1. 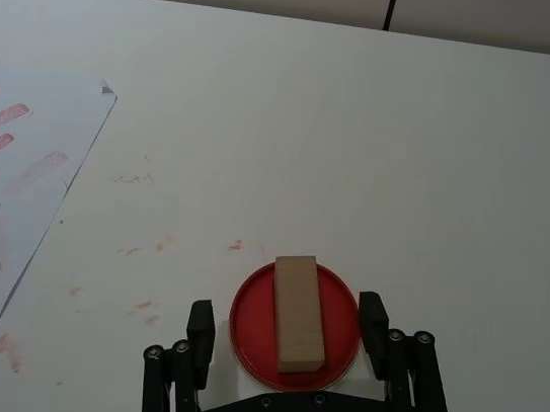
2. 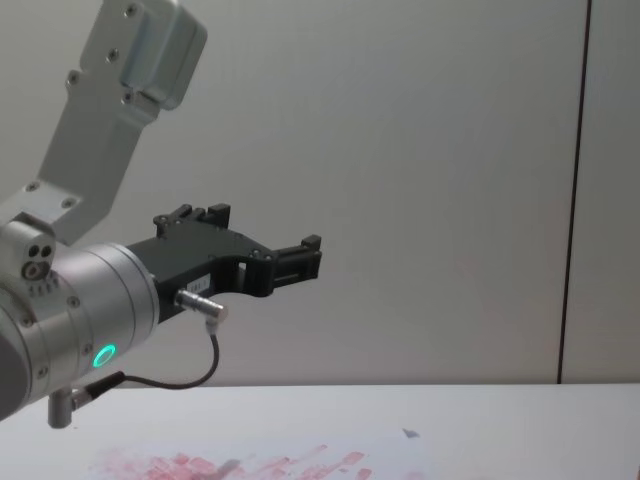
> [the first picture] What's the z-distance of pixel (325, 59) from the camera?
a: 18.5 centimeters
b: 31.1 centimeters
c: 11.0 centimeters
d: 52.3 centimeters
b
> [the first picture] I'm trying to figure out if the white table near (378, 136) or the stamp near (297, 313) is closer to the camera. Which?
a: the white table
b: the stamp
b
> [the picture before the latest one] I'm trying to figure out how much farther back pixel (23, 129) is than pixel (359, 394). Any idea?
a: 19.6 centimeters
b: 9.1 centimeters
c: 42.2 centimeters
b
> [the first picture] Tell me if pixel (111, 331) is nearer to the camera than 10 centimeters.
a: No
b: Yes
a
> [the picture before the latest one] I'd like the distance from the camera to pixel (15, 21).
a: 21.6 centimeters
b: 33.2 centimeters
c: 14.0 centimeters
b
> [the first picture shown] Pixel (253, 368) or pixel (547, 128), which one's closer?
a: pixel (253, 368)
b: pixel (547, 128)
a
